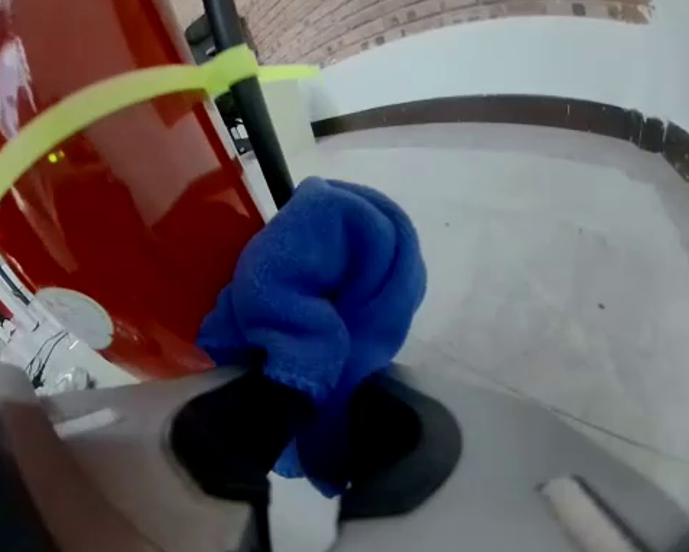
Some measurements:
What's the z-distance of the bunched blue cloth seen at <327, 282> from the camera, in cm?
8.8cm.
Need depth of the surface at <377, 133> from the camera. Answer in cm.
76.7cm.
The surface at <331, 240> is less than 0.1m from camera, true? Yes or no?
Yes.
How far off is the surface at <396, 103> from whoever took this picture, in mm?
718mm.
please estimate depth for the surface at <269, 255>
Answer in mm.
81mm.
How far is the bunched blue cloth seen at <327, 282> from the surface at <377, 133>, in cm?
90.1cm.
